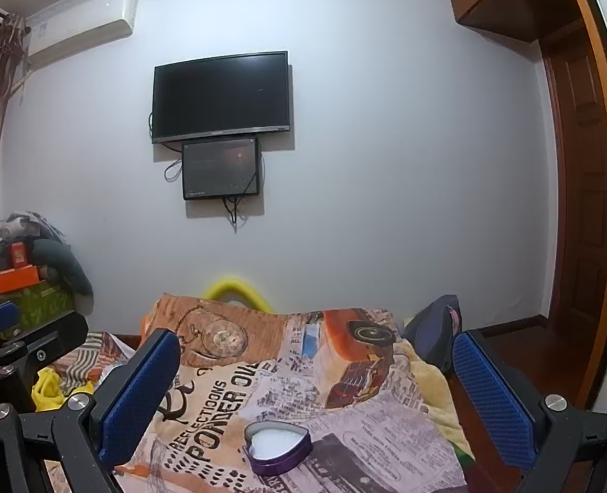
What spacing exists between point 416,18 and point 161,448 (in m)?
2.21

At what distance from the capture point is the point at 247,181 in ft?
5.09

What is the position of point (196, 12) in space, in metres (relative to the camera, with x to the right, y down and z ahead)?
(-0.641, -1.362, 1.458)

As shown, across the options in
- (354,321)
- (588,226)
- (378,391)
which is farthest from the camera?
(588,226)

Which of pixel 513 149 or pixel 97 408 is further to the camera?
pixel 513 149

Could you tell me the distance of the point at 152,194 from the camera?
5.273ft

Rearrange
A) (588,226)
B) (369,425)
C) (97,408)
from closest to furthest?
(97,408) < (369,425) < (588,226)

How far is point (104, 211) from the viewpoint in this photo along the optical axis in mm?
1600

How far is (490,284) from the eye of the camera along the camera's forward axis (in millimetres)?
1781

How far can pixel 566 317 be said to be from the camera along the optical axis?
61.33 inches

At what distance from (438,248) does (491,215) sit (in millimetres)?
422

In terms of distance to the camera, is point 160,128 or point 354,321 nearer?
point 354,321

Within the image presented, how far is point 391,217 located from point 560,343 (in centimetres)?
145.2

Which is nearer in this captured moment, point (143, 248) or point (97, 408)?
point (97, 408)

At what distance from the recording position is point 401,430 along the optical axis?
1.455ft

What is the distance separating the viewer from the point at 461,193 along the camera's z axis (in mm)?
1681

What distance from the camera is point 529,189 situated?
169.8cm

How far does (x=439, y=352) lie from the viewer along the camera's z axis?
146.9 centimetres

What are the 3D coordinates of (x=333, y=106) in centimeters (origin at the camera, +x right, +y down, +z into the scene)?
(15.2, -73.3, 158.4)

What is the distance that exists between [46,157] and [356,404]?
2162 millimetres

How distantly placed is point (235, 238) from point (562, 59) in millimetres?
2329

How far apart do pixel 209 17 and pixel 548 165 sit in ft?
7.67

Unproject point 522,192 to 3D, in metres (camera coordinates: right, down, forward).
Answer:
(1.388, -0.340, 1.699)
